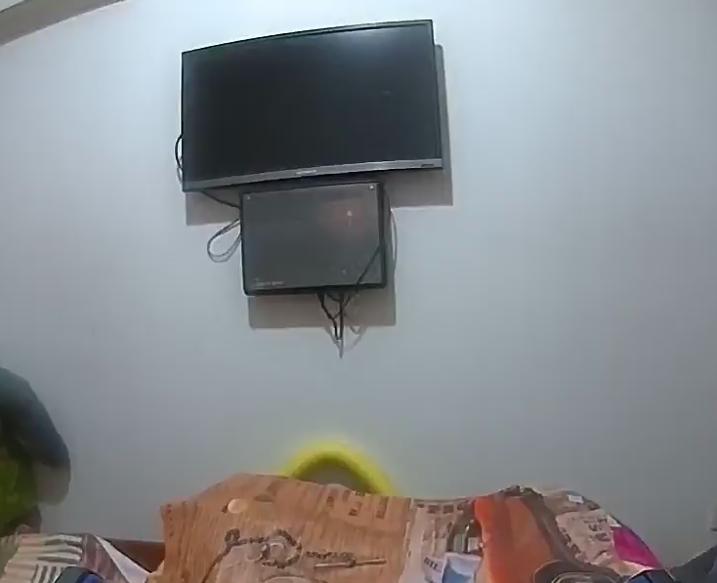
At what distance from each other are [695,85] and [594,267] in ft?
2.212

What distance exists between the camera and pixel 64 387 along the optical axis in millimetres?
1792

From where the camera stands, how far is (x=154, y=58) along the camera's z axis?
5.774 feet

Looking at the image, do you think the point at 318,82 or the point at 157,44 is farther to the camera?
the point at 157,44

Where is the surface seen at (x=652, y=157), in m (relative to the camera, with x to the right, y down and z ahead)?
(0.830, -0.416, 1.566)

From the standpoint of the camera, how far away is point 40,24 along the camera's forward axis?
182.5cm

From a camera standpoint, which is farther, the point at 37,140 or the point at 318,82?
the point at 37,140

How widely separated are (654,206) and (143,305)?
60.14 inches

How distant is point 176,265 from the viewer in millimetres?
1746

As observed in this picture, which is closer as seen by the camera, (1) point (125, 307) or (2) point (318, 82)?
(2) point (318, 82)

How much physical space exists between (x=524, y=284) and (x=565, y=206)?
252mm

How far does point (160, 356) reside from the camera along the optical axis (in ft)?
5.746

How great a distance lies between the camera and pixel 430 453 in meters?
1.655

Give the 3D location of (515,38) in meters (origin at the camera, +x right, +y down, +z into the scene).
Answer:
(0.445, -0.754, 1.616)

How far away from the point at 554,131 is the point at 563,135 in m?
0.027

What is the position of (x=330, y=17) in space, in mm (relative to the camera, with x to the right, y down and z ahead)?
(-81, -834, 1687)

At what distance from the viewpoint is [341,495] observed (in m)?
1.046

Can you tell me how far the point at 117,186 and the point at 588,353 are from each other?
1487 millimetres

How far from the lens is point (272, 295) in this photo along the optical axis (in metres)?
1.705

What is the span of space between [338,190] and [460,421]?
716 millimetres

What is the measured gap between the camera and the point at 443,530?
3.170 ft
